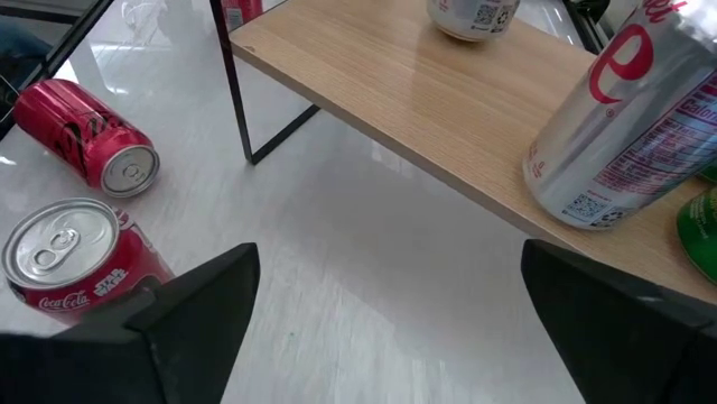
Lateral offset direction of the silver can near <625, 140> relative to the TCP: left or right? right
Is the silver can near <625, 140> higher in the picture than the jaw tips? yes
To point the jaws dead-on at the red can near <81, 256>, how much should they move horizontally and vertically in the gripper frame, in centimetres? left 15.8 centimetres and down 3.8 centimetres
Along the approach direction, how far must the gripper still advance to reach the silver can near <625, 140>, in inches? 2.2 inches
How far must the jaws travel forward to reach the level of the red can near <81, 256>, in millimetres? 74 millimetres
